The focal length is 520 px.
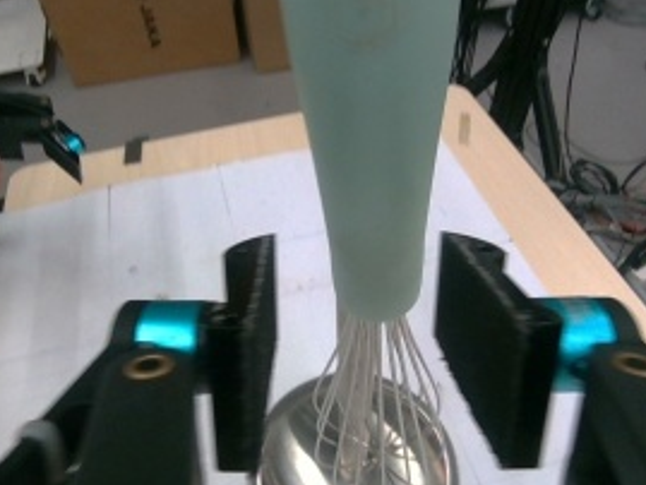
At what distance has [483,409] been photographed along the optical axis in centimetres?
9.0

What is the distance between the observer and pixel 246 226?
1.734 ft

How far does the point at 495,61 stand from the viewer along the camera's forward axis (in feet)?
4.522

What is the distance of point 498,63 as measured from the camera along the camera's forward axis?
4.506ft

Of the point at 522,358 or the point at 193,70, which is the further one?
the point at 193,70

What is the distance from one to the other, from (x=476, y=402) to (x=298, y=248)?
417 millimetres

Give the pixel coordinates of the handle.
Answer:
(373, 126)

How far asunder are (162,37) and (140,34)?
0.075m

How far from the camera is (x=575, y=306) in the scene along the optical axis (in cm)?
8.3

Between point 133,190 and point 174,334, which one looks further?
point 133,190

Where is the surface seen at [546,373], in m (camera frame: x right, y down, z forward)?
(0.033, 0.019, 0.078)

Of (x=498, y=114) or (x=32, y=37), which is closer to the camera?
(x=498, y=114)

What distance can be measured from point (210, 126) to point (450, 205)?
1356mm

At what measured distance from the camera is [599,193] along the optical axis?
142.3cm

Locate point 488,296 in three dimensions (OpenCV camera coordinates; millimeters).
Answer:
(27, 9, 87)

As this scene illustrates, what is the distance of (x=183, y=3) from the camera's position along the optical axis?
183.5 cm

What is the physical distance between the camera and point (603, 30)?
2.123m

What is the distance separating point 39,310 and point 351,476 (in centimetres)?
31.7
